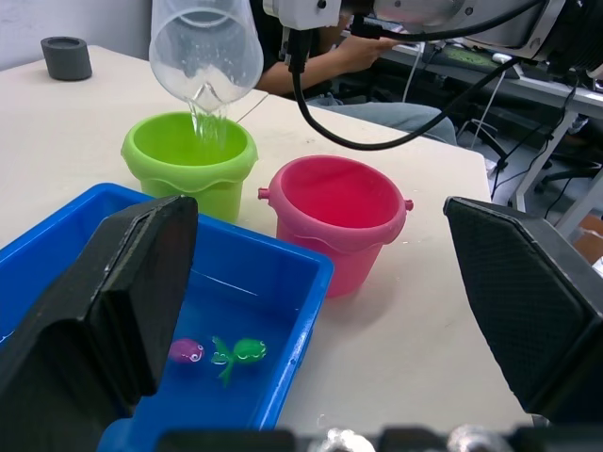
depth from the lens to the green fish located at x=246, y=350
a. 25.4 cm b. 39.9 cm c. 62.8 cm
a. 25.4 cm
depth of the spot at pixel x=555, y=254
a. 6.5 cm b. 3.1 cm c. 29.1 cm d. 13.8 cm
a. 6.5 cm
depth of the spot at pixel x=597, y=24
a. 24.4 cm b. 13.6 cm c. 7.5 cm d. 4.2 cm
a. 24.4 cm
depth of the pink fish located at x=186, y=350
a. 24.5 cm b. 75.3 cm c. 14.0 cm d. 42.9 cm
a. 24.5 cm
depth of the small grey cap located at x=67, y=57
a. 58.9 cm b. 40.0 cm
a. 58.9 cm
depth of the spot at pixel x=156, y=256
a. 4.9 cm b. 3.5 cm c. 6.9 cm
c. 6.9 cm
